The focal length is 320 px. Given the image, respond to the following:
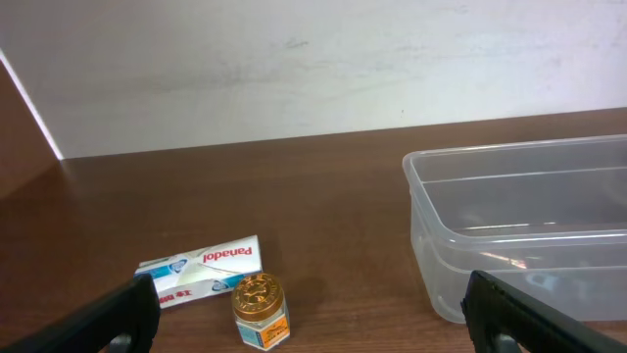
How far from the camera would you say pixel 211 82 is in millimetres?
583

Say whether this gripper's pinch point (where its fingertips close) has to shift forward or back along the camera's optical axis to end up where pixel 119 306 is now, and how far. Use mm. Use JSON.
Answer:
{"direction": "back", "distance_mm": 19}

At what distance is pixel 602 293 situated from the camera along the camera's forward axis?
22.2 centimetres

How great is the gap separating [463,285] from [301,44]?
46.4cm

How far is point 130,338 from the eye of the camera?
0.269 feet

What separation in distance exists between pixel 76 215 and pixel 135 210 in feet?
0.307

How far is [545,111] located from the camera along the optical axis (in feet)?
1.978

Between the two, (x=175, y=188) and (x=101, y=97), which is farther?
(x=101, y=97)

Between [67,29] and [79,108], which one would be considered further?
[79,108]

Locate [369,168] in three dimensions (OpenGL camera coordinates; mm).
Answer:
(85, 14, -495)

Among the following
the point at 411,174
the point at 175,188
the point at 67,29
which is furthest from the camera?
the point at 67,29

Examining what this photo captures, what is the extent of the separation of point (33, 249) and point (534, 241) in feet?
1.787

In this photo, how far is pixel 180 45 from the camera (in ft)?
1.813

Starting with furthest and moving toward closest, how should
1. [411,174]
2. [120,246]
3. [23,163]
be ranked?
[23,163]
[120,246]
[411,174]

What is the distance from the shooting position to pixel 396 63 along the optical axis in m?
0.563

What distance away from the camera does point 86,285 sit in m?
0.341

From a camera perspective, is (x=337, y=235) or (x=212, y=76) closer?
(x=337, y=235)

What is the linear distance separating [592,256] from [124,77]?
27.17 inches

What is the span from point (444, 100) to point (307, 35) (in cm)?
27.9

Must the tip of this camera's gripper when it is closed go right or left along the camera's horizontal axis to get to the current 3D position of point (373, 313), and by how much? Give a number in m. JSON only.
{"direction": "right", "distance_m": 0.052}

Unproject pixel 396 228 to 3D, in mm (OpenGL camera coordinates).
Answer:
(94, -60, -368)

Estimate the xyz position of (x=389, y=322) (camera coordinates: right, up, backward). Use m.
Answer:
(0.063, -0.122, -0.266)

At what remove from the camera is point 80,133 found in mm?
636

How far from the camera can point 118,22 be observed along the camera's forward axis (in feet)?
1.756

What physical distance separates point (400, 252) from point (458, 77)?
15.45 inches

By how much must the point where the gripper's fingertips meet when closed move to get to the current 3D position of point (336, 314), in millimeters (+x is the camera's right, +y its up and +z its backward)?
(20, -87, -184)

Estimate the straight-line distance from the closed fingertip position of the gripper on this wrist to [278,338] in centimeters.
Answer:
18.4
